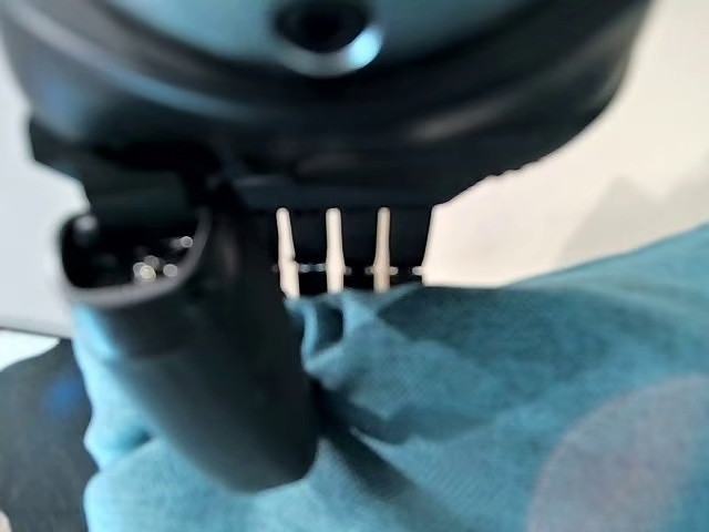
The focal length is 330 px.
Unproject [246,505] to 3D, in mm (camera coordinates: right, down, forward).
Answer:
(-35, 76, 111)

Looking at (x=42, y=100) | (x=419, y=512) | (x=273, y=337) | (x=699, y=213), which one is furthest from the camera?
(x=699, y=213)

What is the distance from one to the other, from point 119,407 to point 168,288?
0.087 metres

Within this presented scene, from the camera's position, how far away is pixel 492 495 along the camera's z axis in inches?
4.02

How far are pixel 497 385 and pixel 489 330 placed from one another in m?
0.018

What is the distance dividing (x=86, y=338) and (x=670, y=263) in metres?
0.181

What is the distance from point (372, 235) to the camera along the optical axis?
126 millimetres

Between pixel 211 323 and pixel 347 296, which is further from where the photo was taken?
pixel 347 296

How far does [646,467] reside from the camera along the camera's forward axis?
9.7 cm

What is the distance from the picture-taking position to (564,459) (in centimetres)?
10.3

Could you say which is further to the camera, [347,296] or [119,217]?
[347,296]

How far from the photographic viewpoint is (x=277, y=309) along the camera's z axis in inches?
3.20

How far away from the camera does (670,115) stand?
306 mm

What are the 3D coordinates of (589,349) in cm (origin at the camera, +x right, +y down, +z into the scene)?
(7.5, 2.3, 10.6)

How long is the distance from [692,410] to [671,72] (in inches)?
14.96

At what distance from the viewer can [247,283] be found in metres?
0.071

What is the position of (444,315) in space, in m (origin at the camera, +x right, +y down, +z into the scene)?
(0.031, 0.013, 0.113)

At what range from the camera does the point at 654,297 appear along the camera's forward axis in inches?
4.35

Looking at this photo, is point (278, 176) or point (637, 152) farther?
point (637, 152)

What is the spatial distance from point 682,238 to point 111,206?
7.60 inches

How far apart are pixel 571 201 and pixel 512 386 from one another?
36.4cm

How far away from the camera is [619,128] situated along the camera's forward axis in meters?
0.350

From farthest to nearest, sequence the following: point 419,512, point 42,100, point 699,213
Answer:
1. point 699,213
2. point 419,512
3. point 42,100
